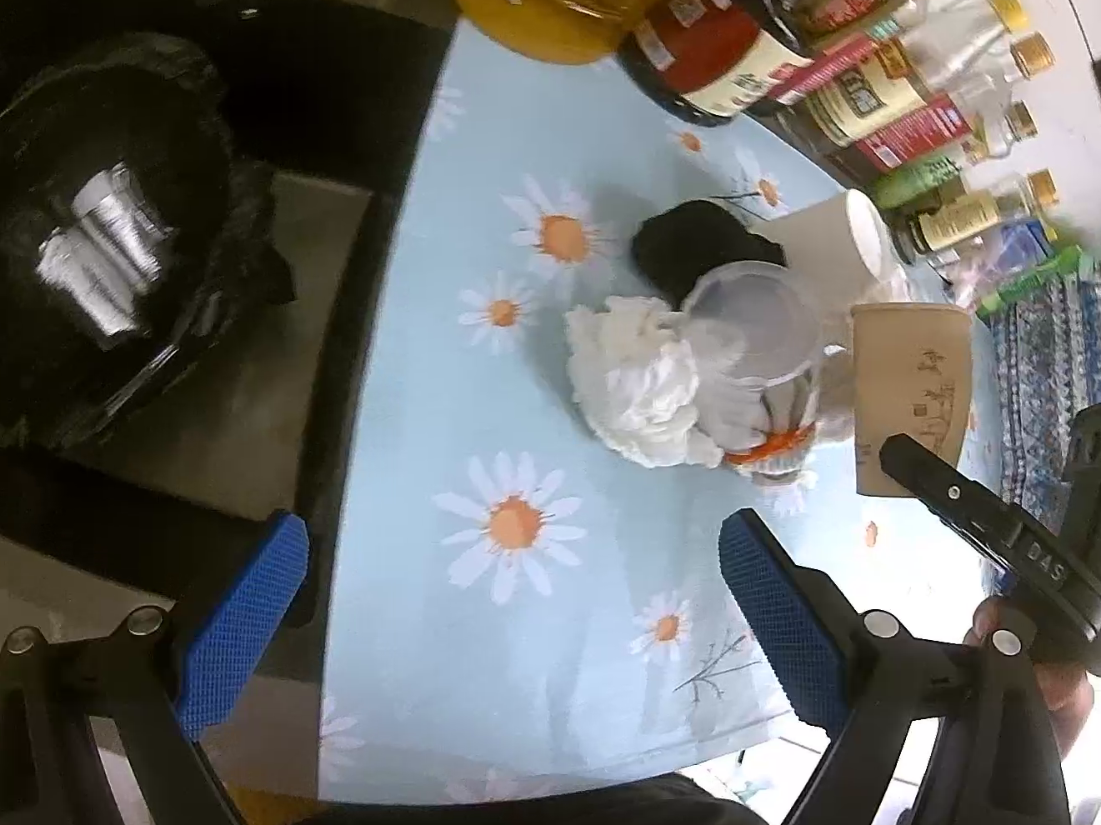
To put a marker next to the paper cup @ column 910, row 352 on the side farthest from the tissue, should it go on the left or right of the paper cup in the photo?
right
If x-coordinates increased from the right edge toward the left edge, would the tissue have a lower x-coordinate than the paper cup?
no
